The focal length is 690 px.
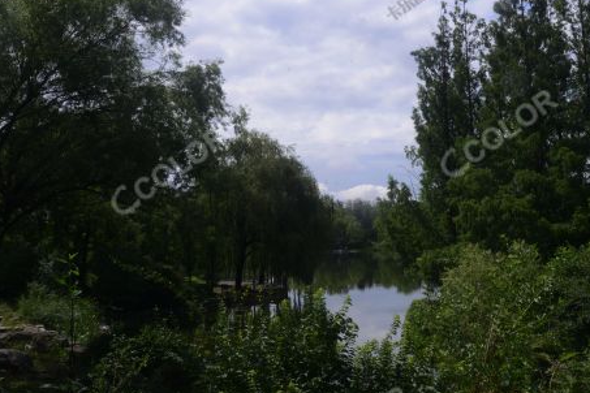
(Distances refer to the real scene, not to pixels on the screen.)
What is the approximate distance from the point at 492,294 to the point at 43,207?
489 inches

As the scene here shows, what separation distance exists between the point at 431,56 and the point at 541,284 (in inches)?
825

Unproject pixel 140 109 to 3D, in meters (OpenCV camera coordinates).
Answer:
(-3.65, -2.08, 16.90)

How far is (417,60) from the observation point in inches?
1231

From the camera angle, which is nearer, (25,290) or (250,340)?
(250,340)

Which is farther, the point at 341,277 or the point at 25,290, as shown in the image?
the point at 341,277

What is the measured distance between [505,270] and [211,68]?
10.3 metres

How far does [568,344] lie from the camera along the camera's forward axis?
11208 millimetres

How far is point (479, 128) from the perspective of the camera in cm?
2698

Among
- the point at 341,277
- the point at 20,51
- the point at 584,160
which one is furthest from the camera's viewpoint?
the point at 341,277

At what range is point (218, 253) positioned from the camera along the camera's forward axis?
3569cm

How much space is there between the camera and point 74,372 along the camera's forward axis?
10865 millimetres

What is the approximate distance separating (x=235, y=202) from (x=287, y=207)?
7.80ft

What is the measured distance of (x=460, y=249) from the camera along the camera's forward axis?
55.5 feet

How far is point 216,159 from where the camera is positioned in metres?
21.3

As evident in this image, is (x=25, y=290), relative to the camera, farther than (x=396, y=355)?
Yes

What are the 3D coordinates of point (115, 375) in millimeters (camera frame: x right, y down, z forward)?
(-1488, 1490, 6143)

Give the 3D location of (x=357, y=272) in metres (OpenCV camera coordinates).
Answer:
(5.65, 6.80, 62.57)

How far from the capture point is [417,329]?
33.4ft

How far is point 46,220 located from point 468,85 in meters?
18.4

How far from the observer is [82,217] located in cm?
2025

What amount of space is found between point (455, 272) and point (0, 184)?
35.2ft

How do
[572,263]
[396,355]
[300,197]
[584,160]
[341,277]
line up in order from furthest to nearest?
[341,277]
[300,197]
[584,160]
[572,263]
[396,355]
